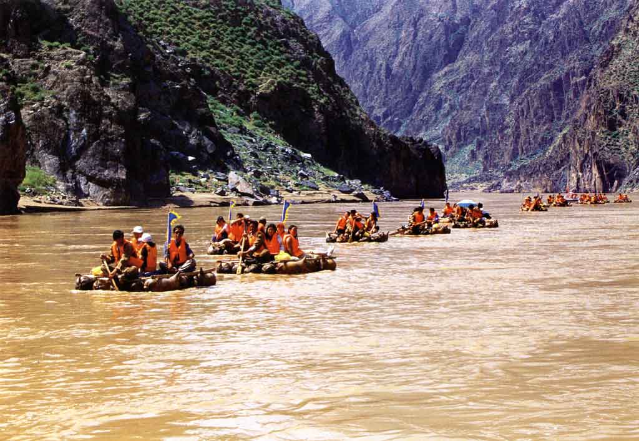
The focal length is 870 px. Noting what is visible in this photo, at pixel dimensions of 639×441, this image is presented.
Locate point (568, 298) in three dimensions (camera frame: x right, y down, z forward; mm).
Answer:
(5062, 1584, 17656)

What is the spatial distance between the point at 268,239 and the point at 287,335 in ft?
31.8

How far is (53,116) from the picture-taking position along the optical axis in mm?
68688

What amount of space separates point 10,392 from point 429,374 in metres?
5.08

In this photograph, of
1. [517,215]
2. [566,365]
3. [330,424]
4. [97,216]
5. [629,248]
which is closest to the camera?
[330,424]

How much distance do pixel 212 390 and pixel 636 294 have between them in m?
11.0

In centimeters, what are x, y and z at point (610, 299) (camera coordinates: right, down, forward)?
(582, 158, 1738)

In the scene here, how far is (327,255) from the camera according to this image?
2409 centimetres

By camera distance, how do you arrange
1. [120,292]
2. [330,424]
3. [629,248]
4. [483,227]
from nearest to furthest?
[330,424]
[120,292]
[629,248]
[483,227]

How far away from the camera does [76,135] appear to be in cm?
6931

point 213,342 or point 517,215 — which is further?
point 517,215

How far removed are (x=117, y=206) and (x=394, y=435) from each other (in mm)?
62418

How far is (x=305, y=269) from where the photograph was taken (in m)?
23.0

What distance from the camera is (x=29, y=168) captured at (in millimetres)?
65438

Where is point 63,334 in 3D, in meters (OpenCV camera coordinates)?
(-4.13, 1.83, 14.02)

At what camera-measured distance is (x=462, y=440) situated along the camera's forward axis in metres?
8.38

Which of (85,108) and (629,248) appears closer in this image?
(629,248)

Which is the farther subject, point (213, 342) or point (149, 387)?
point (213, 342)

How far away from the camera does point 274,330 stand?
47.0 ft

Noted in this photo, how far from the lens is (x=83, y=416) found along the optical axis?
9.34m

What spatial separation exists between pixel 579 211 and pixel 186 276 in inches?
2307

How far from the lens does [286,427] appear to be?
8.90 meters

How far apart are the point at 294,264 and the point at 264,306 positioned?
573 cm
